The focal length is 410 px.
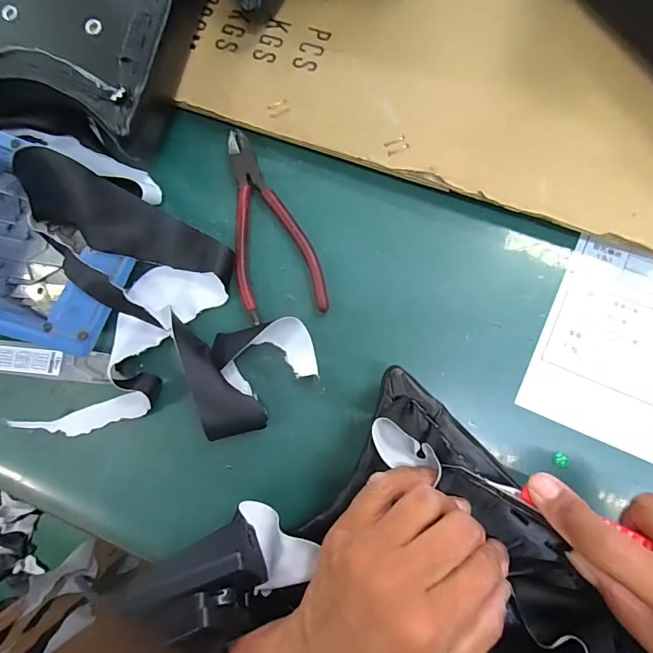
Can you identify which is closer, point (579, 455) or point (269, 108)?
point (579, 455)

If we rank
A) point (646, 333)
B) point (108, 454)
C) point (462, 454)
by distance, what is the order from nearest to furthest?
1. point (462, 454)
2. point (646, 333)
3. point (108, 454)

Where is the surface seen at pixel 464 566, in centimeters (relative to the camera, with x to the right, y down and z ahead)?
(6.0, 10.5, 17.7)

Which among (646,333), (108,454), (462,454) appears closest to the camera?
(462,454)

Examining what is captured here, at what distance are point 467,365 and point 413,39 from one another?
0.817 ft

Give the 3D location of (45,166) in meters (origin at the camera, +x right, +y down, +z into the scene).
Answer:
(-0.181, -0.103, 0.261)

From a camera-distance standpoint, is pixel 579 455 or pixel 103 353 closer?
pixel 579 455

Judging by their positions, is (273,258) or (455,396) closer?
(455,396)

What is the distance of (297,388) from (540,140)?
0.801 ft

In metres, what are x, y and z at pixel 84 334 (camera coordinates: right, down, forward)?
(-0.171, 0.006, 0.287)

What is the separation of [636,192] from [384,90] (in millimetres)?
187

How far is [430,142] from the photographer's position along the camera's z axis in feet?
0.955

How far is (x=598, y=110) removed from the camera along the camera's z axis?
282 mm

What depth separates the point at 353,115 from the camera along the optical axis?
11.99 inches

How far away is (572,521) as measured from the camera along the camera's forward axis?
172 mm

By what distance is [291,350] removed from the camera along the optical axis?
295 mm

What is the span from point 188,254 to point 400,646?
0.871 feet

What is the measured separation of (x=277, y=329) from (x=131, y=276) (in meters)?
0.123

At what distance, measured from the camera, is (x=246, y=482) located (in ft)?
0.932

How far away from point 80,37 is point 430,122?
25.9cm

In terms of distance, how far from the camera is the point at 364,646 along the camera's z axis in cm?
16.5

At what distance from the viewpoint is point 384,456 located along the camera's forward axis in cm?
22.1

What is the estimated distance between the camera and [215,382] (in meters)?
0.276
